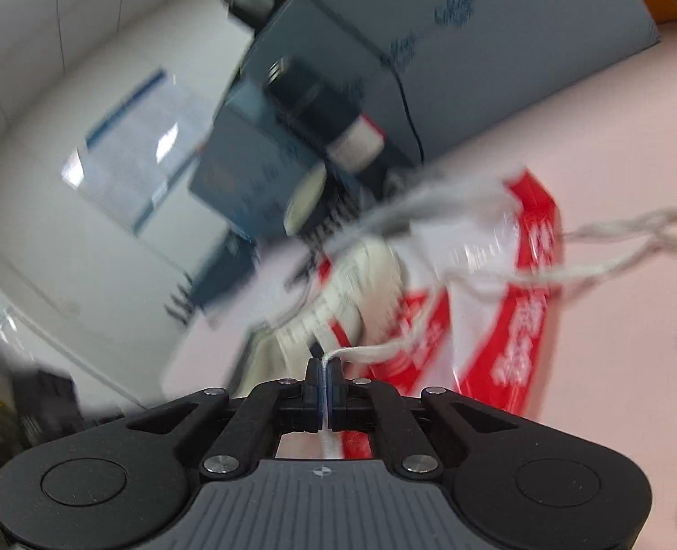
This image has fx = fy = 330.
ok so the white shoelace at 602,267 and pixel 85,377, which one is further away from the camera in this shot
Pixel 85,377
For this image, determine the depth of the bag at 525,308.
182 mm
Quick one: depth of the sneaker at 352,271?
296 mm
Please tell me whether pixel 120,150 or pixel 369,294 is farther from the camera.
Pixel 120,150
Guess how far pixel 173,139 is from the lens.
2130 mm
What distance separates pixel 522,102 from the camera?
318 mm
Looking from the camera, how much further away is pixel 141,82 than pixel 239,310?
1263 mm
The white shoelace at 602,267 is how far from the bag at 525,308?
58 mm
